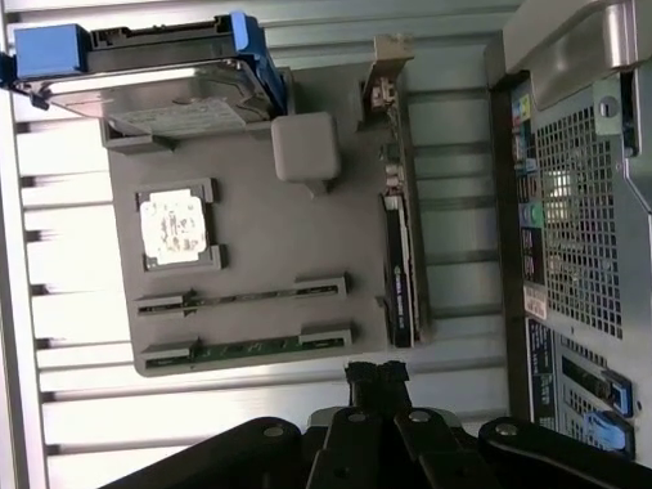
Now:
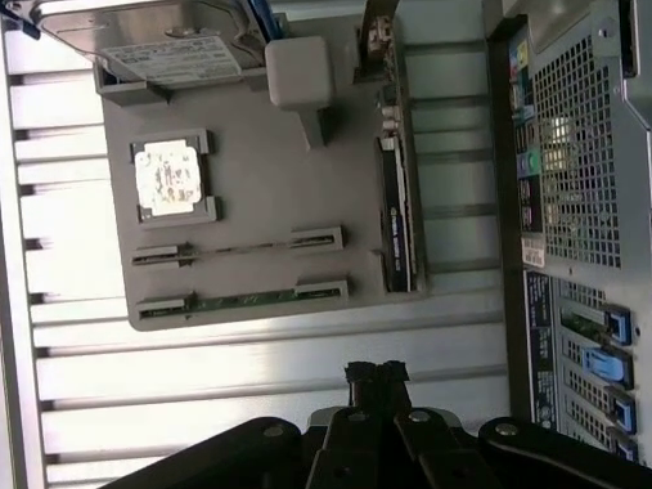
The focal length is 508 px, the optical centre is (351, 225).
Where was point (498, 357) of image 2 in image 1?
[499, 401]
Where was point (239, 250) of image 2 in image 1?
[244, 297]
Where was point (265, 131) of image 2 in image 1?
[269, 180]
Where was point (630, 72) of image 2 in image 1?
[632, 149]
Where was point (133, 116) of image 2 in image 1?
[138, 164]
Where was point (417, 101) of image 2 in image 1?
[419, 147]
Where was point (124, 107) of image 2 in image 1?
[129, 156]
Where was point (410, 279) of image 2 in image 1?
[414, 335]
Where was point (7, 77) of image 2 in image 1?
[13, 126]
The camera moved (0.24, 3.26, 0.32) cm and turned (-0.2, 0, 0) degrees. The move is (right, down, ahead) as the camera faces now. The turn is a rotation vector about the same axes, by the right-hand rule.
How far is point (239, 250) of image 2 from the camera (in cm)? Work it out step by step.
Same point in image 1: (244, 297)
Lens distortion: small
Corrected for the turn = (244, 297) rotated by (0.2, 0, 0) degrees = (244, 295)
Disparity in y = 295 − 250 = 45 px
Pixels from centre = 295 − 225 = 70 px
Depth = (focal length × move down − pixels from centre × move ahead) / disparity = (508 × 3.26 − 70 × 0.32) / 45 = (1656.08 − 22.4) / 45 = 1633.68 / 45 = 36.3 cm
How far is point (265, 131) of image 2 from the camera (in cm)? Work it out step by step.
Same point in image 1: (269, 180)
Lens distortion: small
Corrected for the turn = (269, 180) rotated by (0.2, 0, 0) degrees = (269, 178)
Disparity in y = 178 − 131 = 47 px
Pixels from centre = 178 − 225 = -47 px
Depth = (focal length × move down − pixels from centre × move ahead) / disparity = (508 × 3.26 − (-47) × 0.32) / 47 = (1656.08 − (-15.04)) / 47 = 1671.12 / 47 = 35.6 cm
